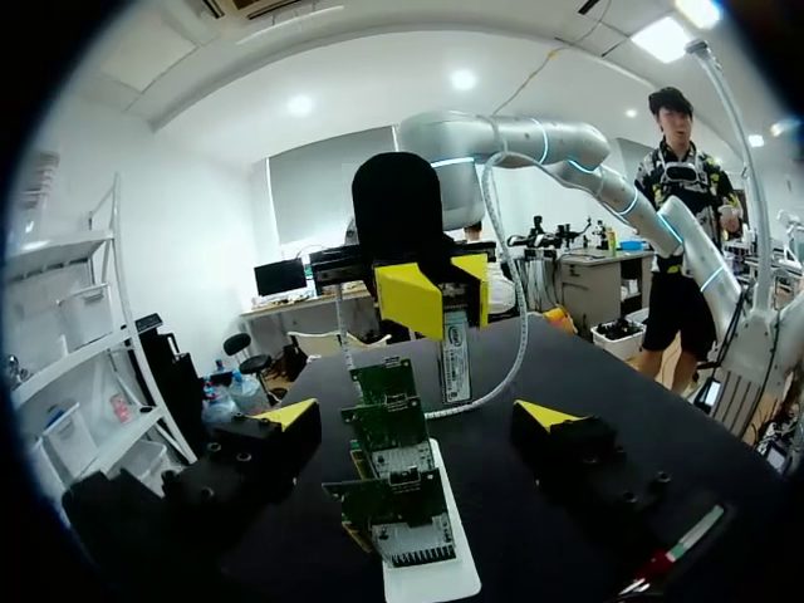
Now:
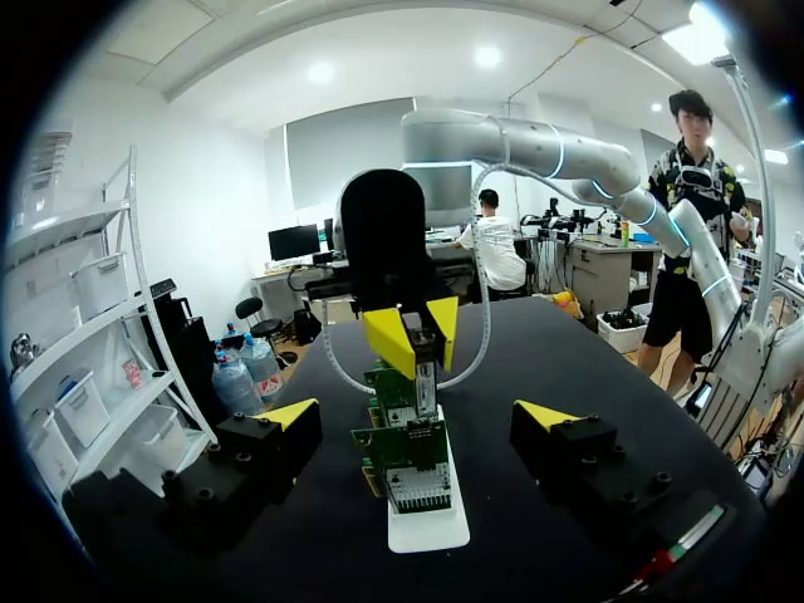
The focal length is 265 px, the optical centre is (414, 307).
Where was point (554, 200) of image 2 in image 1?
[538, 217]
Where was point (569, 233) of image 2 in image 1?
[556, 249]
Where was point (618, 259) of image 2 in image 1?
[607, 269]
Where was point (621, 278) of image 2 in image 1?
[612, 288]
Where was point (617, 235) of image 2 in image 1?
[604, 246]
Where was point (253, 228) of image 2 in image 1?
[238, 263]
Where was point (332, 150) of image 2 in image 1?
[314, 182]
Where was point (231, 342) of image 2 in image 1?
[220, 379]
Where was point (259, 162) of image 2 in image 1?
[243, 196]
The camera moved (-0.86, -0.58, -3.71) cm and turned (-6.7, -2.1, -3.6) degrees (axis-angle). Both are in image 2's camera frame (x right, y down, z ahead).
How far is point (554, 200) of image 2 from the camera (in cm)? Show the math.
Match in image 1: (538, 217)
Lens distortion: too large to triangulate
Depth ≈ 201.4 cm
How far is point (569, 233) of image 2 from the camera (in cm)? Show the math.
Match in image 1: (556, 249)
Lens distortion: too large to triangulate
Depth ≈ 189.5 cm
